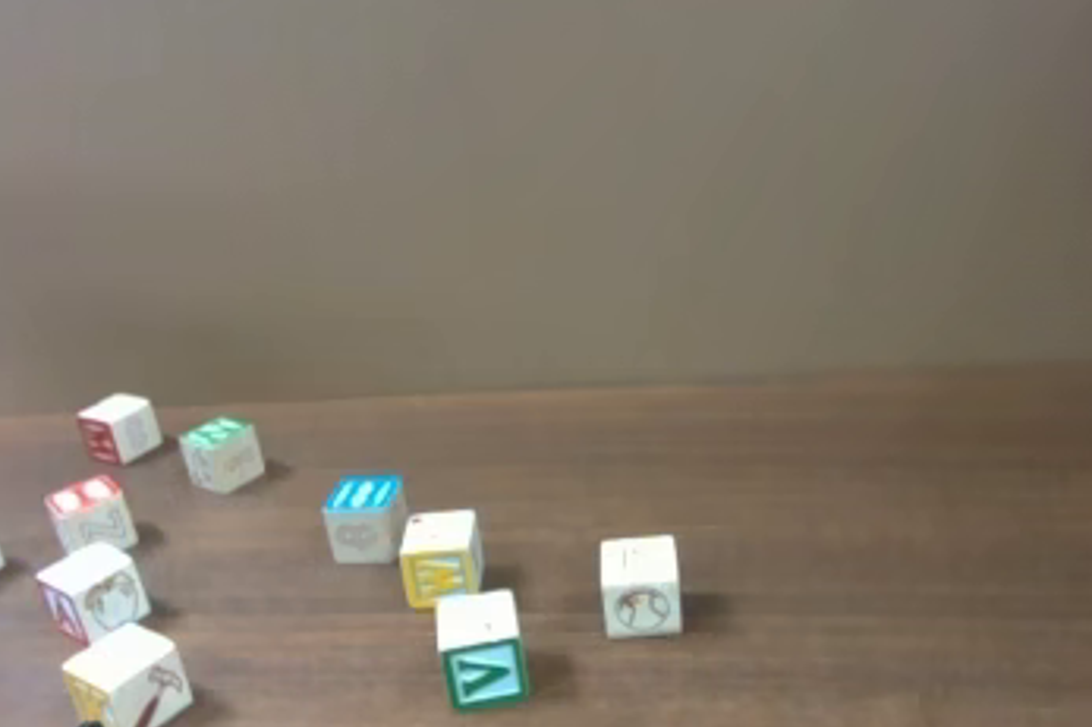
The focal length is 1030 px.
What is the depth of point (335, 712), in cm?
38.3
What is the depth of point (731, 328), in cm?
61.3
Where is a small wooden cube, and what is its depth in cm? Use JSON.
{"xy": [124, 675], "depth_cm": 36.8}
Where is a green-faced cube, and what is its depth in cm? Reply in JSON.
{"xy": [479, 649], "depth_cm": 36.9}
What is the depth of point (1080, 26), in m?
0.522
